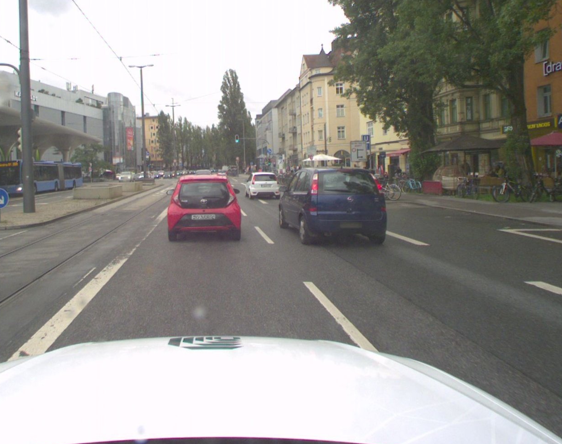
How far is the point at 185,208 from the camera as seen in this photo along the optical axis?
29.6 feet

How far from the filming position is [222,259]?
25.0 ft

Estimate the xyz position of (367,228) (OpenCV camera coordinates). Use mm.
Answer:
(1516, 86, 8837)

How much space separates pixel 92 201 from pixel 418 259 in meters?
17.8

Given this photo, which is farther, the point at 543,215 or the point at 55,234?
the point at 543,215

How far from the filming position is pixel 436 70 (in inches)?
719

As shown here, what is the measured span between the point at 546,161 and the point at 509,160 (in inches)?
477

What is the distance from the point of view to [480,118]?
115 feet

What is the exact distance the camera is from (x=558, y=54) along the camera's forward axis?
2781 cm

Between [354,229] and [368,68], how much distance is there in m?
19.8

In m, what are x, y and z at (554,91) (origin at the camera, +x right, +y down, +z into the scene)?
(15.45, -7.73, 28.51)

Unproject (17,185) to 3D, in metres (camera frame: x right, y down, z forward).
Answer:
(-20.85, -2.70, 31.47)

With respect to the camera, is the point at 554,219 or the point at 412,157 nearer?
the point at 554,219

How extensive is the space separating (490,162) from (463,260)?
29.4 m

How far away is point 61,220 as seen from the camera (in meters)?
13.1

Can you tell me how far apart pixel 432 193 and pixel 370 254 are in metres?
18.2

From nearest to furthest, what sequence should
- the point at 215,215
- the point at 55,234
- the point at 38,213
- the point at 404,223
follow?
the point at 215,215 → the point at 55,234 → the point at 404,223 → the point at 38,213

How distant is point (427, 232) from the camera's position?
1142 centimetres

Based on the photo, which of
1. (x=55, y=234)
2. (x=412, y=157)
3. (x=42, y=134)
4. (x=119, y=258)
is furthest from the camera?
(x=42, y=134)

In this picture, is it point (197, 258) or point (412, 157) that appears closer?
point (197, 258)

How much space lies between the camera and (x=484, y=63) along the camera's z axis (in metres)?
19.1

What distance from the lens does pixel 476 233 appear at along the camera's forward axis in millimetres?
11536

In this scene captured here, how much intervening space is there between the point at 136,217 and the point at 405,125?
19.1 metres
